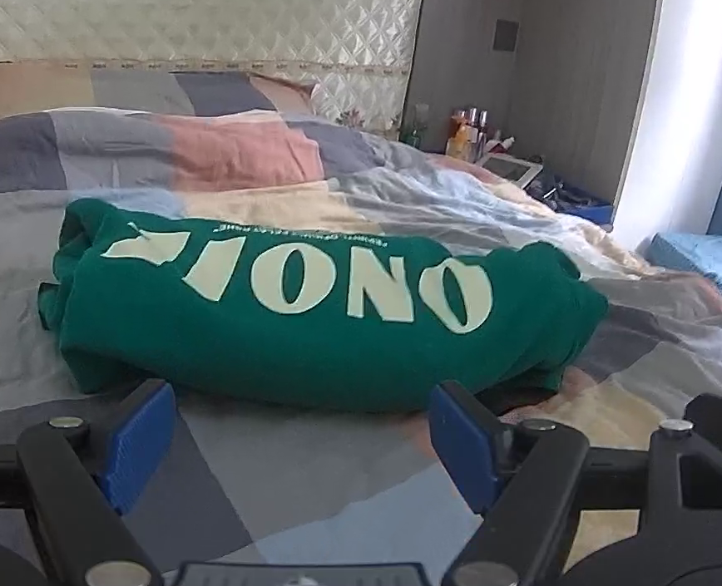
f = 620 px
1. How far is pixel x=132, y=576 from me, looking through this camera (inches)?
about 2.4 in
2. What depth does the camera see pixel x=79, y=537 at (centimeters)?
about 6.7 cm
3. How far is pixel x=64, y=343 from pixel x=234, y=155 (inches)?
about 22.9 in
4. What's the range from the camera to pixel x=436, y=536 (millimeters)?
about 388 mm
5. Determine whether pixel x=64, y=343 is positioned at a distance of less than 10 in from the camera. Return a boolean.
false
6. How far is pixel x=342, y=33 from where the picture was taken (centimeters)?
about 137.7 cm
